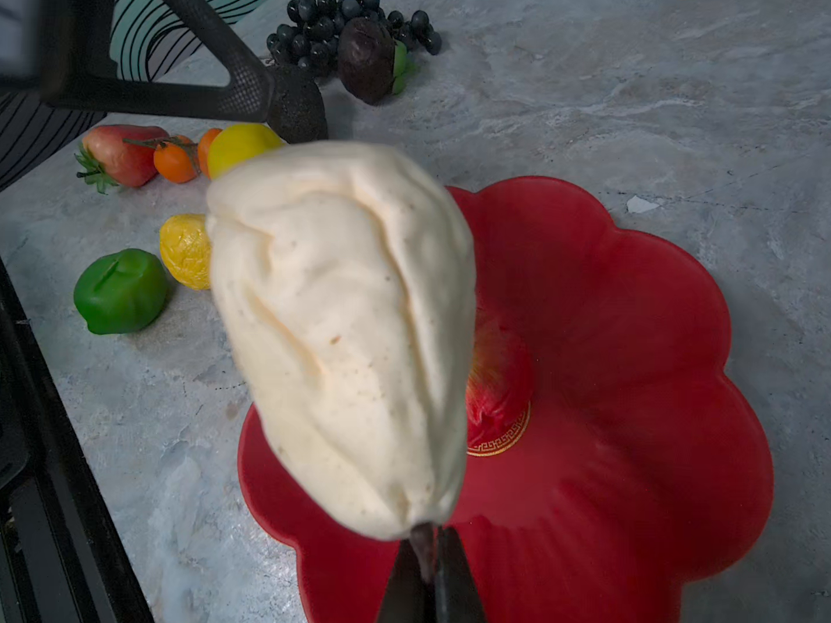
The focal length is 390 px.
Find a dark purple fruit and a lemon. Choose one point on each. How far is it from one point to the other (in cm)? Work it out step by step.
Dark purple fruit: at (368, 59), depth ≈ 35.0 cm
Lemon: at (183, 250), depth ≈ 28.8 cm
Offset across the image ≈ 21.3 cm
Depth offset = 35.0 - 28.8 = 6.2 cm
Straight-line distance = √(offset across the image² + depth offset²) = √(21.3² + 6.2²) = 22.2 cm
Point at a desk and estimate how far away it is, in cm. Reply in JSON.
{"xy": [700, 100], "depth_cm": 31.9}
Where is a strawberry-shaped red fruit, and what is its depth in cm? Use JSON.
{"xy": [120, 155], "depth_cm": 37.0}
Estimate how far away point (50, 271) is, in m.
0.374
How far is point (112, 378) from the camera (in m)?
0.307
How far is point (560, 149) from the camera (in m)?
0.324
